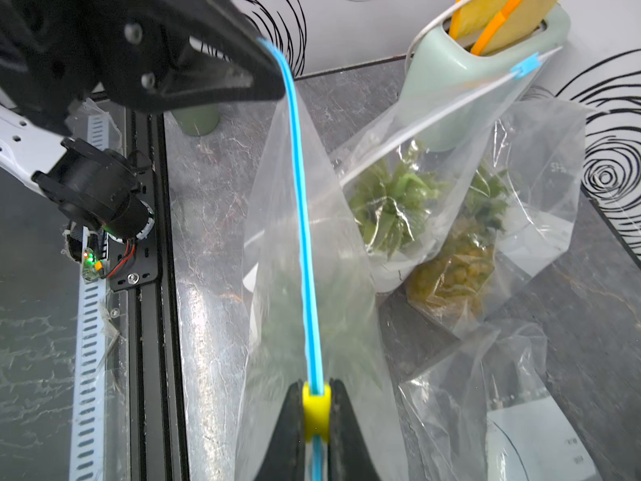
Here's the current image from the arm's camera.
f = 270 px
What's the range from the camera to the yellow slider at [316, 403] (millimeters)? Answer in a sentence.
The distance between the lens and the yellow slider at [316, 403] is 81 millimeters.
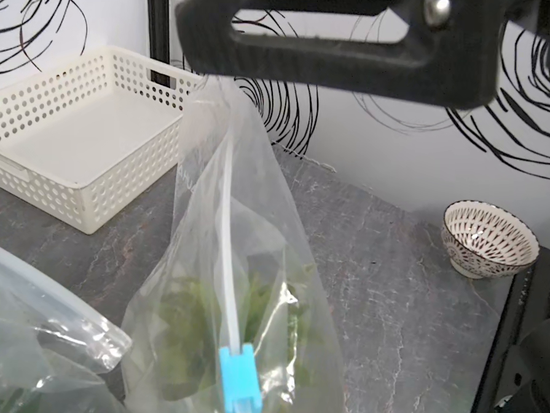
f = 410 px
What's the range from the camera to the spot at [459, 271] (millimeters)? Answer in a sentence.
The distance between the lens and the spot at [459, 271] is 569 millimeters.
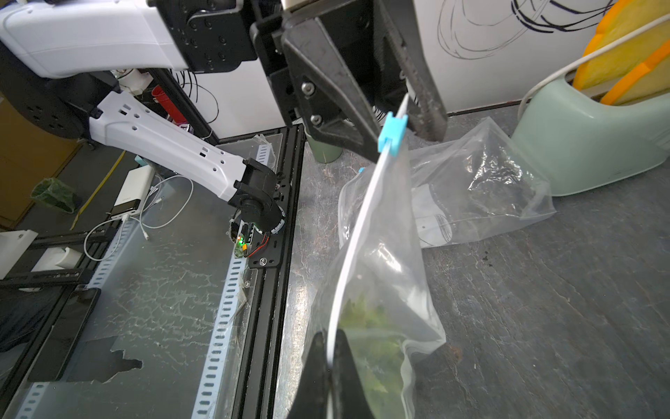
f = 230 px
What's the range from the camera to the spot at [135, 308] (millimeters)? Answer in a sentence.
The distance between the lens and the spot at [135, 308] is 492 millimeters.
